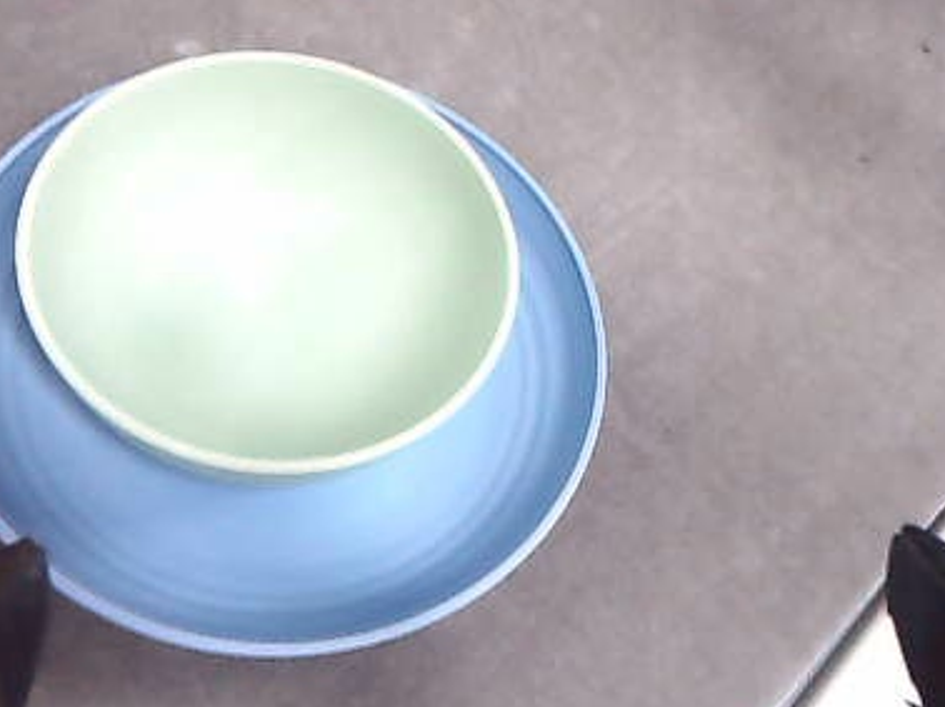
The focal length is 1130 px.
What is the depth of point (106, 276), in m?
0.341
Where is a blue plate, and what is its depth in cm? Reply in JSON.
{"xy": [341, 560], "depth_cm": 33.0}
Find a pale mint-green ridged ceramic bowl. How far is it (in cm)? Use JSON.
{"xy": [268, 268], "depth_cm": 37.5}
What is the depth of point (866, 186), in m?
0.459
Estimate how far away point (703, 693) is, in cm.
33.9
